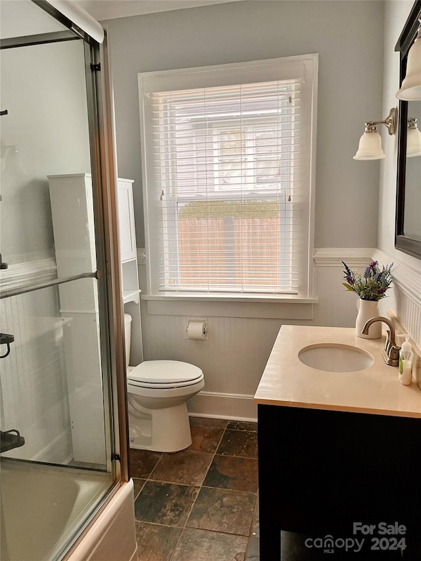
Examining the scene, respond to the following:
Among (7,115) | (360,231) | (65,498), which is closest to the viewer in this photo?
(7,115)

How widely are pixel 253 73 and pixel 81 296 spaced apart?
1.76 meters

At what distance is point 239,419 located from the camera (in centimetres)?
289

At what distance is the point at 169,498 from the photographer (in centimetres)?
212

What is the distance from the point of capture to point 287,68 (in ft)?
8.34

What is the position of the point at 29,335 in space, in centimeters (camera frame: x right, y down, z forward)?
(-62, 19, 150)

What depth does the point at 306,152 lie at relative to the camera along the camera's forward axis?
8.48 feet

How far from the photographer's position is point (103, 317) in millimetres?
1640

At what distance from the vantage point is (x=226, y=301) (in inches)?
110

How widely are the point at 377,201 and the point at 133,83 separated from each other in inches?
66.2

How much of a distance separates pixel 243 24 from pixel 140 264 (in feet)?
5.23

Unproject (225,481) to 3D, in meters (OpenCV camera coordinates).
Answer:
(0.08, 1.03, 2.25)

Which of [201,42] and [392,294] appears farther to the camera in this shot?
[201,42]

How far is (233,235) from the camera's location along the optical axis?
278 cm

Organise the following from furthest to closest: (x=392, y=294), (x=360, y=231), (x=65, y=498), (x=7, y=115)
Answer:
(x=360, y=231), (x=392, y=294), (x=65, y=498), (x=7, y=115)

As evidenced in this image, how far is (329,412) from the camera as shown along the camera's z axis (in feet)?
4.58

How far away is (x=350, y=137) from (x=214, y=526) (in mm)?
2149

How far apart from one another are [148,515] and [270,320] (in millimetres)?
1304

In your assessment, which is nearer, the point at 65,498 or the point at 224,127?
the point at 65,498

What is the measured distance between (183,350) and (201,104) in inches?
62.3

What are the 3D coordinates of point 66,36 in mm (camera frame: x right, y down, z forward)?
(-470, -797, 1434)

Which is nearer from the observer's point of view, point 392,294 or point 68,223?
point 68,223

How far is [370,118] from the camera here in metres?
2.49
